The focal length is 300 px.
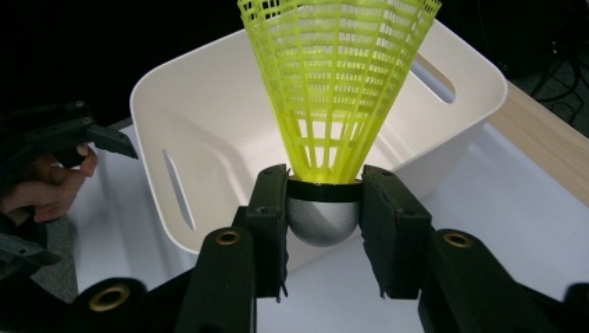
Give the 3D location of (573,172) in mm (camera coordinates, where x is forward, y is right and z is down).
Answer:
(349, 325, 8)

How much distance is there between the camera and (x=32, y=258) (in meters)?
0.193

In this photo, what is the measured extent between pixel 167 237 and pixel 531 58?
150.1 cm

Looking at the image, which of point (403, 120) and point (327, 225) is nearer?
point (327, 225)

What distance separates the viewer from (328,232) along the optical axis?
3.76 inches

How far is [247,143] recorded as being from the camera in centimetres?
37.7

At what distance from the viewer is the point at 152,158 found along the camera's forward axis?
0.741ft

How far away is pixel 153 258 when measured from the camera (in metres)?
0.327

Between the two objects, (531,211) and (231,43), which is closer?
(231,43)

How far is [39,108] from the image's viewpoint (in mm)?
253

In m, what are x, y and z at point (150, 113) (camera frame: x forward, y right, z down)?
(0.261, -0.124, -0.046)

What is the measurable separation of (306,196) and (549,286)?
0.311 meters

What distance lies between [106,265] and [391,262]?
35.2 centimetres

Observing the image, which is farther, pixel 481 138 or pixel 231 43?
pixel 481 138

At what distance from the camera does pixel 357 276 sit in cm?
29.7

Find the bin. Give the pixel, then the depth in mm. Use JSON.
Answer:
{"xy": [216, 117], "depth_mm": 327}

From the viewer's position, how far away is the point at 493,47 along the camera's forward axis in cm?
121.4

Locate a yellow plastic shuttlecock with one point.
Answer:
(336, 90)

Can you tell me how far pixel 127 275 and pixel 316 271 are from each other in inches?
7.92
